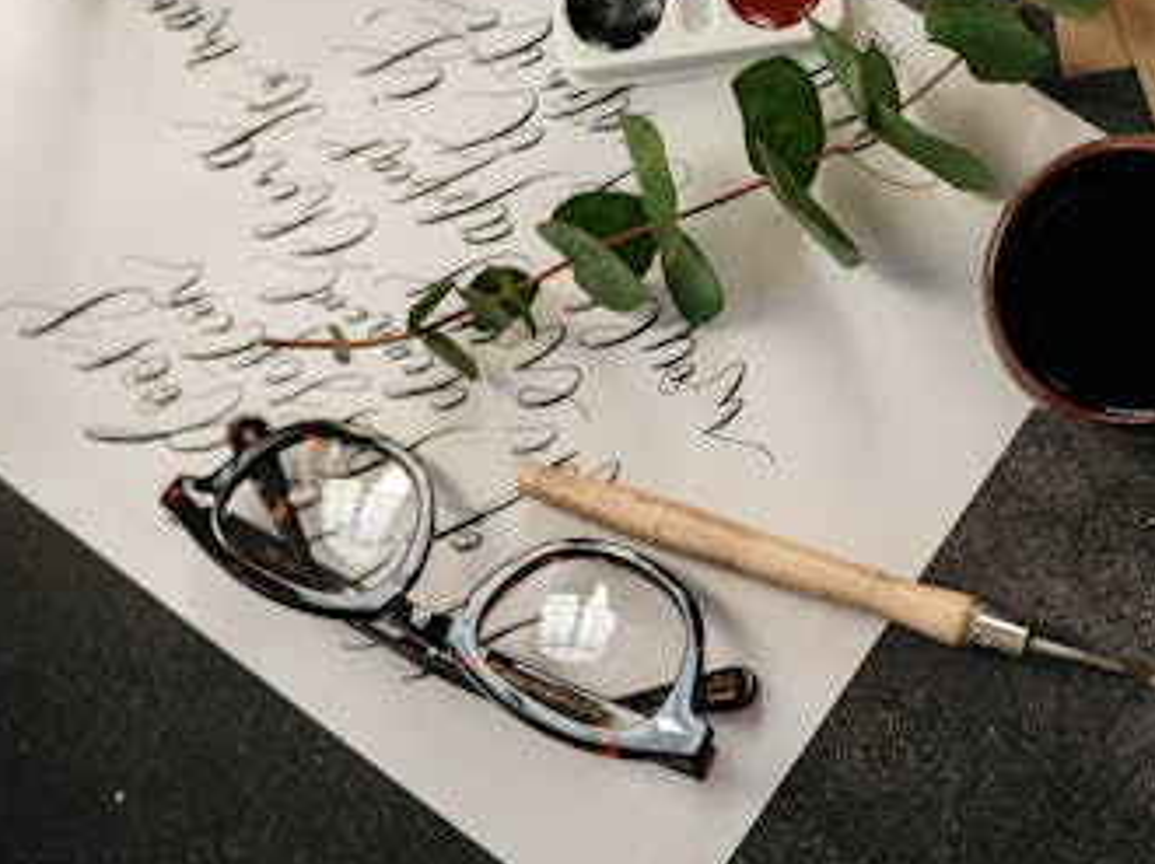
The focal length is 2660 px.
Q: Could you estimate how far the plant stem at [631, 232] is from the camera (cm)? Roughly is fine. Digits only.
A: 62
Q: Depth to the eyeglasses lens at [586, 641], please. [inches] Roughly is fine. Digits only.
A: 25
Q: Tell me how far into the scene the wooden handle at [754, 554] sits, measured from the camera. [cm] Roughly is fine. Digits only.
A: 62
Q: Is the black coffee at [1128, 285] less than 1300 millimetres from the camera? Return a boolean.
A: True
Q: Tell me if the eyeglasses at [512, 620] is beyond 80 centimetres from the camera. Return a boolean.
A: False
